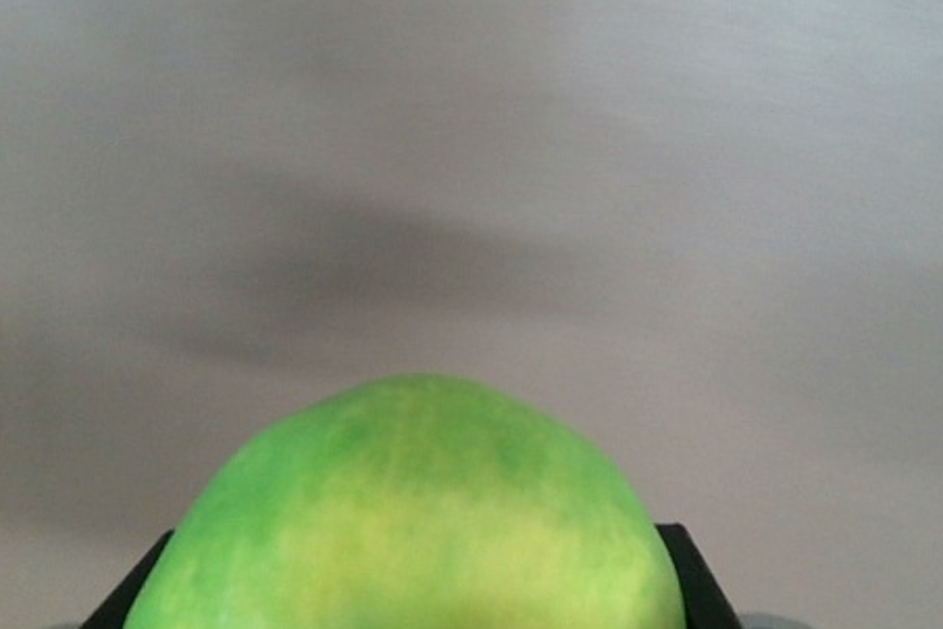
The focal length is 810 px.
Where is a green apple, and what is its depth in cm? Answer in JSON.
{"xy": [417, 565], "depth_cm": 10.0}
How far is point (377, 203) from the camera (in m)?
0.32
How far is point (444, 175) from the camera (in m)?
0.31
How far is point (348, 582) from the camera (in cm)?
9.9
